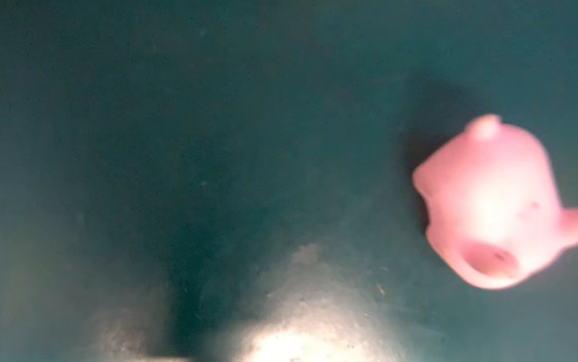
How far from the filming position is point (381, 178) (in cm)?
12.2

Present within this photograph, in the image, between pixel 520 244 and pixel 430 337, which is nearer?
pixel 520 244

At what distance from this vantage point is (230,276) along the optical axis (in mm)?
114

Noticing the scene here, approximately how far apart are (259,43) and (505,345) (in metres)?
0.13

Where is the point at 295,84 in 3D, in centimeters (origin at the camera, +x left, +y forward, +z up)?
(-0.1, 11.3, 2.8)

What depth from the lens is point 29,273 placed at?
99 mm

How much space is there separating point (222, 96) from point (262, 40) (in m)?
0.02

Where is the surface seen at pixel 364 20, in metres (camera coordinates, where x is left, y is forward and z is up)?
(-0.021, 0.116, 0.045)

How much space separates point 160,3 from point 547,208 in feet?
0.40

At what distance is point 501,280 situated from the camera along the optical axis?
10.7 cm

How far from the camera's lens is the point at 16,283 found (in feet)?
0.32

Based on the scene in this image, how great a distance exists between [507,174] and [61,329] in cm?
14.6

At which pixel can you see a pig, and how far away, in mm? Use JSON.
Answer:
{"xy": [493, 200], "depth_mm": 105}

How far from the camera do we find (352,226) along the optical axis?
12.1 cm

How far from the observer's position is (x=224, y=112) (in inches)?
4.31

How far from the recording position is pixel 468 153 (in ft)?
0.35

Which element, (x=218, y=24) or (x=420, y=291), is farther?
(x=420, y=291)

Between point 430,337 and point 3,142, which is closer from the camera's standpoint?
point 3,142
